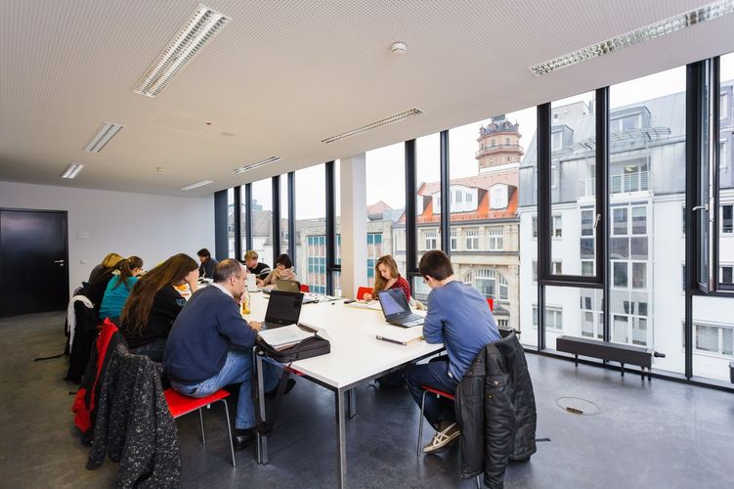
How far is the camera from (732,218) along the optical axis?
118 inches

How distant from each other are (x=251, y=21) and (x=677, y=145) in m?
3.82

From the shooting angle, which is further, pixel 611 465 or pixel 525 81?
pixel 525 81

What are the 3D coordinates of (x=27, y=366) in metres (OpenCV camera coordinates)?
(-3.90, 1.40, 4.01)

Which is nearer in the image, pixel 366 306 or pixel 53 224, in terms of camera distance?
pixel 366 306

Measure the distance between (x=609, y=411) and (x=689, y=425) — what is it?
1.57ft

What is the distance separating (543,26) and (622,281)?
104 inches

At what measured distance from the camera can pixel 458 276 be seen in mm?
4809

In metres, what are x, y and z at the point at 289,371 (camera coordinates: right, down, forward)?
(-0.43, 0.70, 1.94)

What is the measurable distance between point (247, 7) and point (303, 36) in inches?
16.0

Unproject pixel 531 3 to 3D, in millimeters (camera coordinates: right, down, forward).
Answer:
(1005, -1475, 2135)

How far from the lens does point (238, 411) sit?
235 centimetres

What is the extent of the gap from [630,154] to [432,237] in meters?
2.43

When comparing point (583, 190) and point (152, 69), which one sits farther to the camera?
point (583, 190)

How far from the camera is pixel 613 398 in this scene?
9.80ft

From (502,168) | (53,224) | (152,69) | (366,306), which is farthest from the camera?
(53,224)

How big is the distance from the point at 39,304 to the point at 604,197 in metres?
10.2

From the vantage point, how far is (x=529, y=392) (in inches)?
76.4

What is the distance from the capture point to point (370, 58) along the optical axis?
8.82 feet

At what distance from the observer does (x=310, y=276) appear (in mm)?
7047

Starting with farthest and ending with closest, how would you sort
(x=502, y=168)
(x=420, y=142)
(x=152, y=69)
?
1. (x=420, y=142)
2. (x=502, y=168)
3. (x=152, y=69)

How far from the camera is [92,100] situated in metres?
3.33

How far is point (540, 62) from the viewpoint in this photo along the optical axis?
2.81 metres
